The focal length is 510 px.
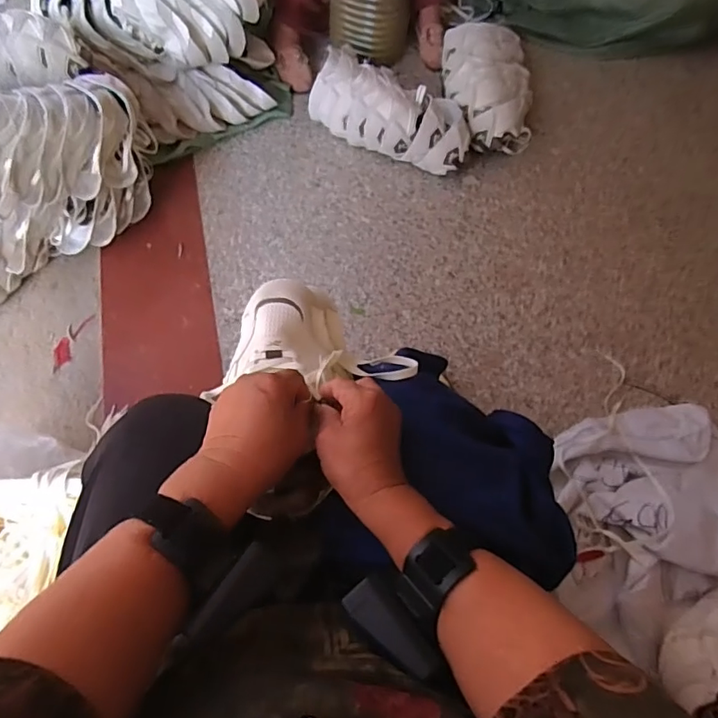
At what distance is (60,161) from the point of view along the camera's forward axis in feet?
2.782

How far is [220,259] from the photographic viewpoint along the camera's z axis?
1055 mm

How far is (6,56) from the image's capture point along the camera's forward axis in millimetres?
853

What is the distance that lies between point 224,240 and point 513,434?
771mm

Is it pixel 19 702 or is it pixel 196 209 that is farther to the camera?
pixel 196 209

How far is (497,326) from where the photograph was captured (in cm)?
102.2

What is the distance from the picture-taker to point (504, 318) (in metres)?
1.033

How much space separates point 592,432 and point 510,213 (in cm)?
54.2

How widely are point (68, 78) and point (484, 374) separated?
0.900 metres

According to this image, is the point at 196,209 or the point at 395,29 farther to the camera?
the point at 395,29

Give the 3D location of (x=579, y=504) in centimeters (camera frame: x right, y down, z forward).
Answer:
(35.2, 23.1, 81.5)

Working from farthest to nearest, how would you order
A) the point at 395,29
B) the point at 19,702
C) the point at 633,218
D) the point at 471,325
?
the point at 395,29 > the point at 633,218 > the point at 471,325 > the point at 19,702

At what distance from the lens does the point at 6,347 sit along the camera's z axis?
3.272 feet

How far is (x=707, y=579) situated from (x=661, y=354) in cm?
41.3

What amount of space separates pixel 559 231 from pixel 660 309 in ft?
0.881

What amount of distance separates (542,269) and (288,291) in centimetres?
76.1

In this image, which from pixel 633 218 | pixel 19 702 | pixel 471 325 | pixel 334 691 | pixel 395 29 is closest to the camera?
pixel 19 702

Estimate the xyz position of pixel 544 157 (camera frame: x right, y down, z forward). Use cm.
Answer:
(44.8, -48.6, 123.5)

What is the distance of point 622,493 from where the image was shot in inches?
32.27

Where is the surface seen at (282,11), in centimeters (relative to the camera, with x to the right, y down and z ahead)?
(-18.6, -84.5, 124.4)

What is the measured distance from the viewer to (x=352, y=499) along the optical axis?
37.3 centimetres

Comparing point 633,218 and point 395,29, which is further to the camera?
point 395,29

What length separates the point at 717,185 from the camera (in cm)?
120.8
